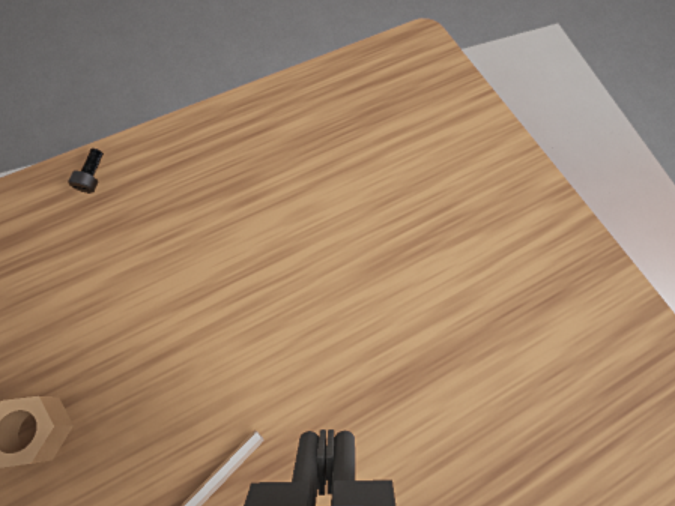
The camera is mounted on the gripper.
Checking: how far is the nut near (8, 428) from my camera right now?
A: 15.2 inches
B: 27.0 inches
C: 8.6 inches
C
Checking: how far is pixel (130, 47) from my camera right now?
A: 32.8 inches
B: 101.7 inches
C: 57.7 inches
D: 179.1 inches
C
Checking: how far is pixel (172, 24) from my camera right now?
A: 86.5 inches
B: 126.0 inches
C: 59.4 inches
C
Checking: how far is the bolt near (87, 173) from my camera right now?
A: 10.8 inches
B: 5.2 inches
A
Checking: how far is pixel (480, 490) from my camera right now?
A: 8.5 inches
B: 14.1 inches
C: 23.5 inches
A
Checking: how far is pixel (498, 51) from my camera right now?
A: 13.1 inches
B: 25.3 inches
A
